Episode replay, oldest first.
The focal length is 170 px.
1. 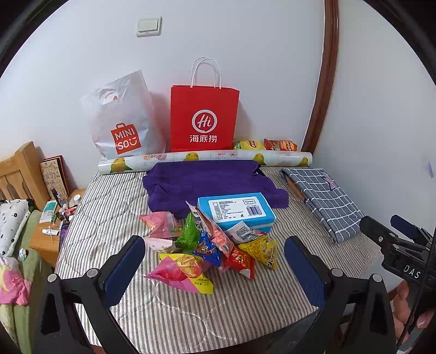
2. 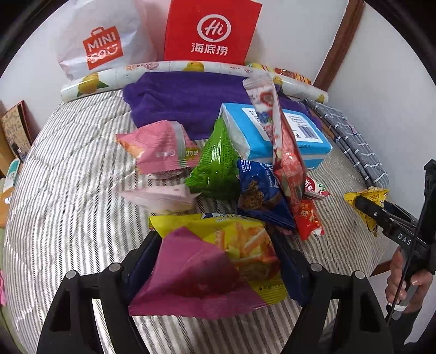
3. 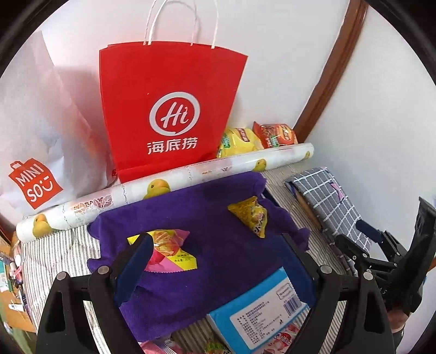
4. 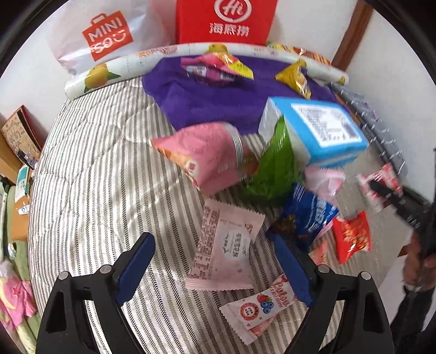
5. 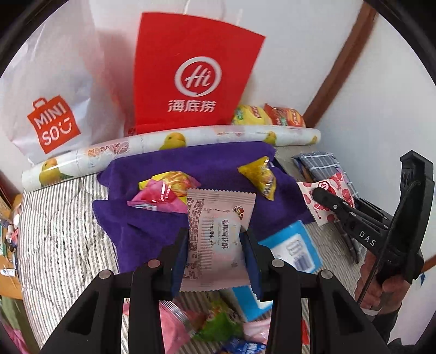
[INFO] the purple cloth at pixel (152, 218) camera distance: 0.225 meters
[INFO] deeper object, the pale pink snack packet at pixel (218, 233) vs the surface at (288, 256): The surface at (288, 256)
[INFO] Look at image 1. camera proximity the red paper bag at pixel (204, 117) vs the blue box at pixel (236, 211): The blue box
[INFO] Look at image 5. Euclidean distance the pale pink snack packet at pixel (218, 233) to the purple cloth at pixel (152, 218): 0.149 meters
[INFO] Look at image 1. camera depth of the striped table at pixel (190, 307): 0.228 meters
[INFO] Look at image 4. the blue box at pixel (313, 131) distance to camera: 0.144 meters
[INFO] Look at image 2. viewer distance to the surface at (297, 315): 0.119 meters
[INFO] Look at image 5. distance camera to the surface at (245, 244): 0.101 meters
